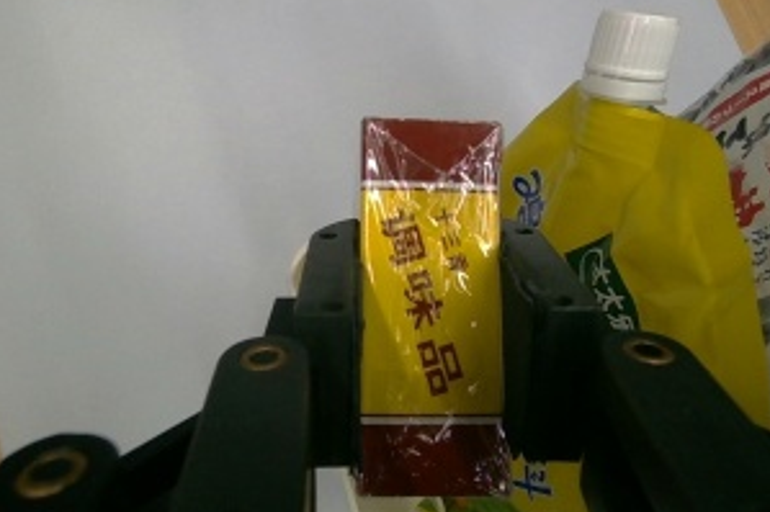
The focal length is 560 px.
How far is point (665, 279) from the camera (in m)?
0.13
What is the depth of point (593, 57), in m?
0.14
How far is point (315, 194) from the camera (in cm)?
31.9
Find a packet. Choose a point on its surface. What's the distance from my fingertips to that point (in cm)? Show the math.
Where the fingertips would meet: at (416, 259), depth ≈ 11.2 cm
Packet: at (436, 454), depth ≈ 8.8 cm
Forward = object depth − fingertip depth = 8.8 − 11.2 = -2.4 cm
Right of the fingertips ≈ 0.1 cm
Down from the fingertips ≈ 3.0 cm
Distance = √(forward² + right² + down²) = √((-2.4)² + 0.1² + 3.0²) = 3.8 cm
